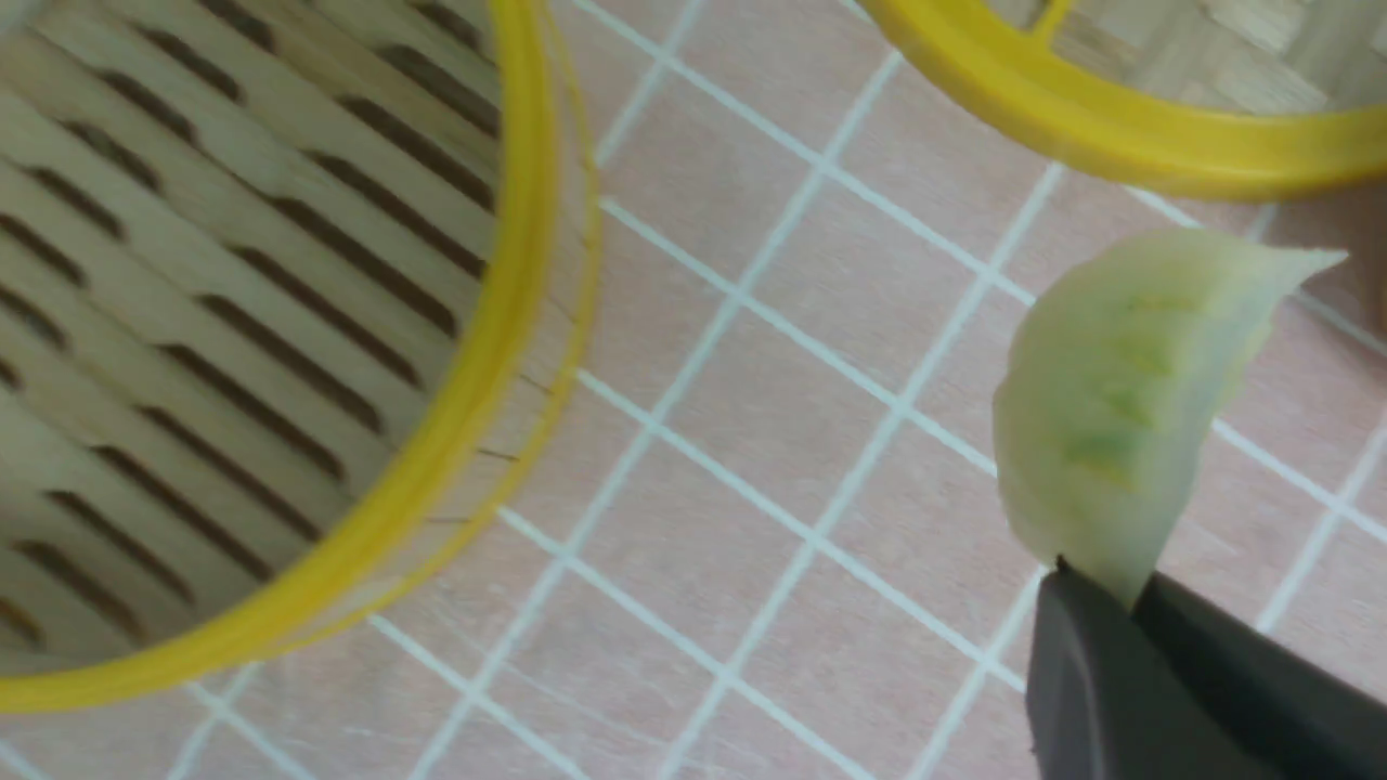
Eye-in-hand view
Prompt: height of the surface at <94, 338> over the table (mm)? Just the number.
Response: 35

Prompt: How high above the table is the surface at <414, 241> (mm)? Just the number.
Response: 32

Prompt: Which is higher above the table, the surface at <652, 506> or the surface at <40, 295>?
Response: surface at <40, 295>

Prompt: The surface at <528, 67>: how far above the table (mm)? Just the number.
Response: 71

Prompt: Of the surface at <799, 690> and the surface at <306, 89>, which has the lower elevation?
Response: surface at <799, 690>

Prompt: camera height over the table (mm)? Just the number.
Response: 244

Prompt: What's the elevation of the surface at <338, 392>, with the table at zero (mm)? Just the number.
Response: 29

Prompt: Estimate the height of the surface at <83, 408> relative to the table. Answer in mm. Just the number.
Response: 35

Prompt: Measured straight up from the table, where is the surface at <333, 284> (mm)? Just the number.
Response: 32

